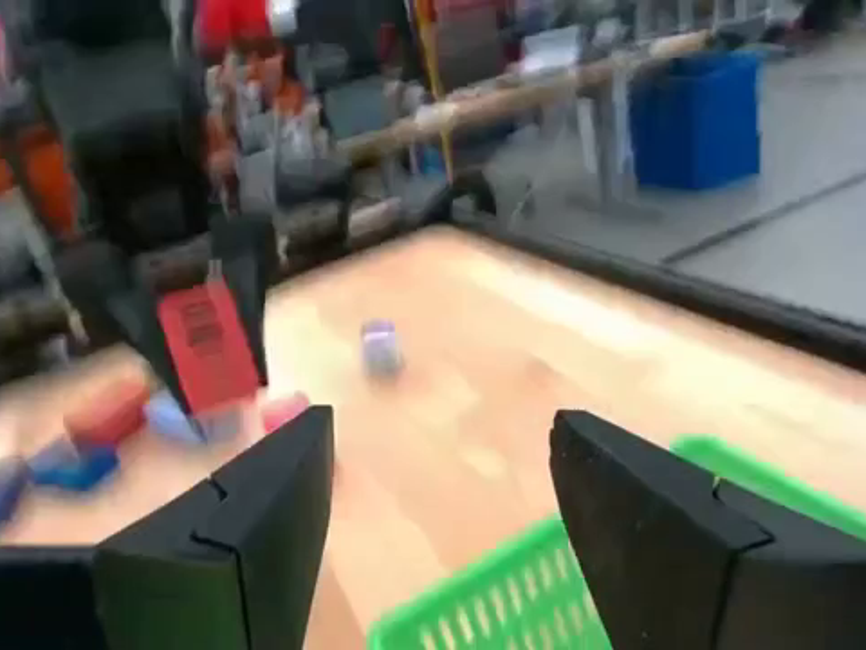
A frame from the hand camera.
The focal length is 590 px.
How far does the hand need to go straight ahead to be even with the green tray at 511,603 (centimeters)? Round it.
7 centimetres

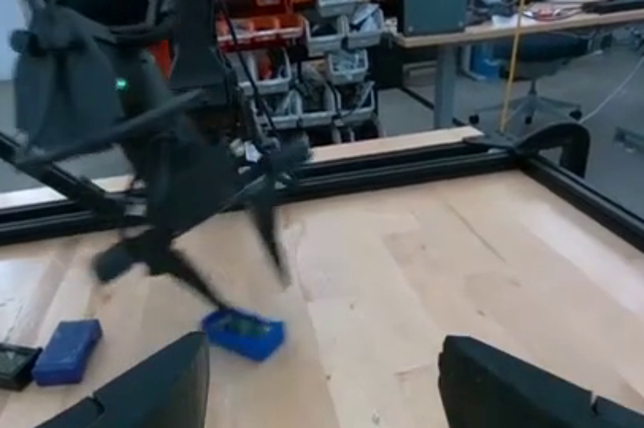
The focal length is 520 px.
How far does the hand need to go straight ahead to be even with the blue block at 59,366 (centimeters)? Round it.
23 centimetres

